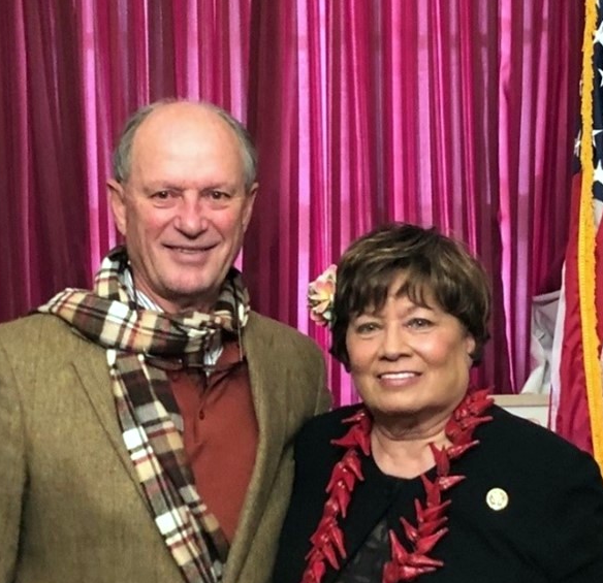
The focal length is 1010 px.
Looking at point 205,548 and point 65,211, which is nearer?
point 205,548

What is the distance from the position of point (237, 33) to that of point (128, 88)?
12.7 inches

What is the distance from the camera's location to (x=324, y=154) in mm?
2698

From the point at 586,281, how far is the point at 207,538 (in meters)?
1.36

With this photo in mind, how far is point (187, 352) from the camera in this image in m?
1.70

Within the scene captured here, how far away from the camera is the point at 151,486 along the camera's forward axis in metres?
1.55

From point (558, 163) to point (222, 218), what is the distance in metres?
1.26

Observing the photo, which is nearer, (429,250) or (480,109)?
(429,250)

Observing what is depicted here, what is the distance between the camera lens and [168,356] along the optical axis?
1.69m

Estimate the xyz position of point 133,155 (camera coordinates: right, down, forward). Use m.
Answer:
(-0.29, -0.24, 1.77)

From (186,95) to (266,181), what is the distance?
311 millimetres

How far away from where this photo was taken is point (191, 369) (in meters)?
1.73

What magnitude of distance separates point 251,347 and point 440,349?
0.36m

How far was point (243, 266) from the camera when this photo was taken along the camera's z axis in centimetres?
266

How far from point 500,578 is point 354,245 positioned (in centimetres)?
59

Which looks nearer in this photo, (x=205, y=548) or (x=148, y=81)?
(x=205, y=548)

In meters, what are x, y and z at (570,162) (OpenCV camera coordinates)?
(0.70, -0.34, 2.69)

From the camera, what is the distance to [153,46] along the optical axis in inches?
104

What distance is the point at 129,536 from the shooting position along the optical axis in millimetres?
1538

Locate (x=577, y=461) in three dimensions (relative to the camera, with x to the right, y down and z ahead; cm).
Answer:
(43, 26, 157)

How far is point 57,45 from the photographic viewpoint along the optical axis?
8.62ft
